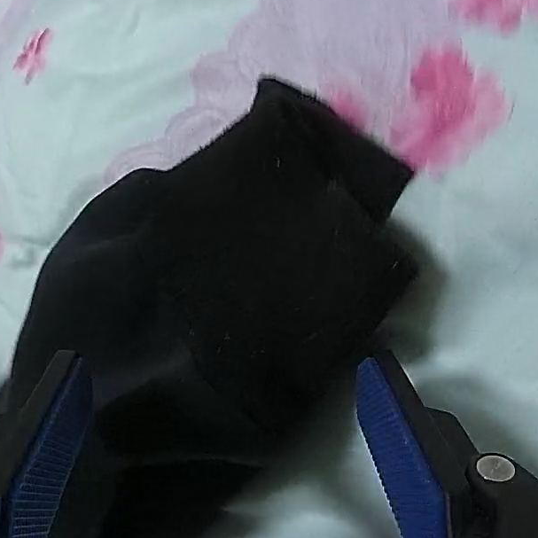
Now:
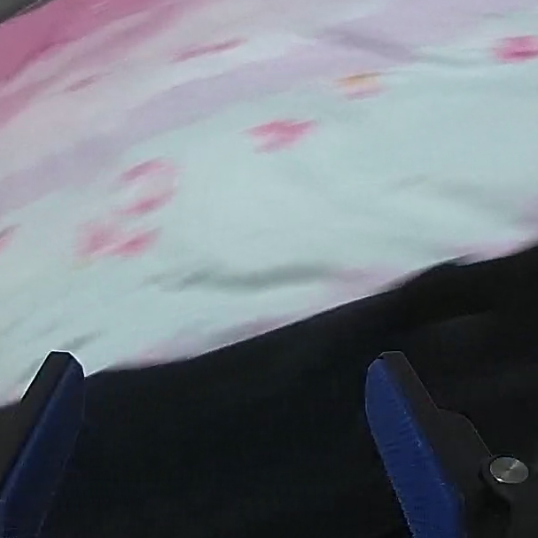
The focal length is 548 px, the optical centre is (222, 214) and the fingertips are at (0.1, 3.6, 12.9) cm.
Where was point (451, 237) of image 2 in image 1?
[186, 58]
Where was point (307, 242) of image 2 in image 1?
[77, 158]
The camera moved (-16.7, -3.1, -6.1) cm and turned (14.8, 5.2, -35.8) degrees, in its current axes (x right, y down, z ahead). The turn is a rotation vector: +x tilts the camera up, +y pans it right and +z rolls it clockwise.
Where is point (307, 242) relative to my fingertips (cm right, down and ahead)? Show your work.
In image 1: (77, 158)
Lens distortion: small
Without the rotation = (77, 158) rotated by (-14.8, -5.2, 35.8) degrees = (46, 201)
Shift in x = 46 − 307 = -261 px
Pixels from centre = 46 − 222 = -176 px
Depth = (focal length × move right − pixels from centre × move ahead) ÷ shift = (548 × (-16.7) − (-176) × (-6.1)) ÷ (-261) = (-9151.6 − 1073.6) ÷ (-261) = -10225.2 ÷ (-261) = 39.2 cm
Right of the camera = (x − centre x) × depth ÷ focal length = (307 − 222) × 39.2 ÷ 548 = 6.1 cm
Down from the camera = (y − centre y) × depth ÷ focal length = (242 − 214) × 39.2 ÷ 548 = 2.0 cm
From the fingertips = (right, down, depth) − fingertips = (6.1, 2.0, 39.2) − (0.1, 3.6, 12.9) = (6.0, -1.6, 26.3) cm
Between the fingers? no
